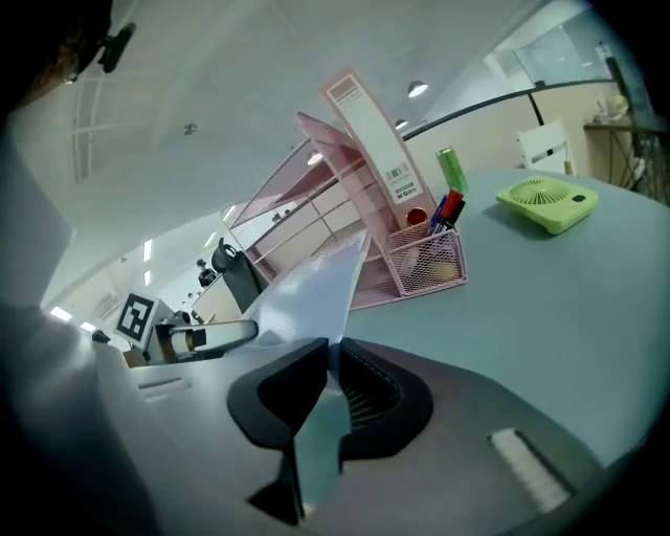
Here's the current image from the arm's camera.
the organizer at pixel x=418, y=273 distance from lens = 192 mm.
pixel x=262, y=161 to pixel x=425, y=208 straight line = 4264 mm.
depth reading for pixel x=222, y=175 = 2434 mm.
